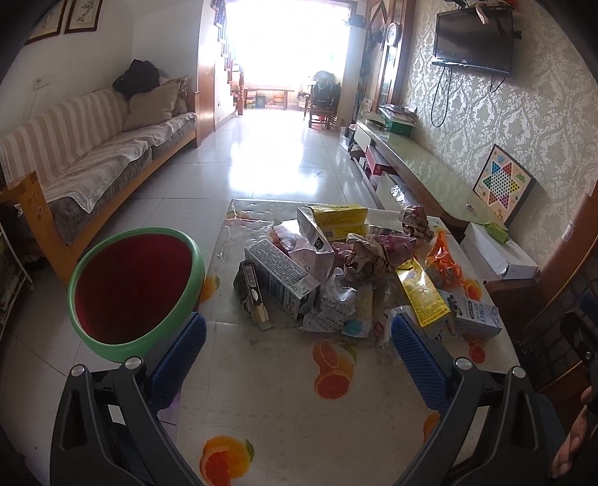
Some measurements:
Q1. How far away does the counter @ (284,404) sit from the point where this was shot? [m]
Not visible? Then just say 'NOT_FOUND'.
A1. I'd estimate 0.21 meters.

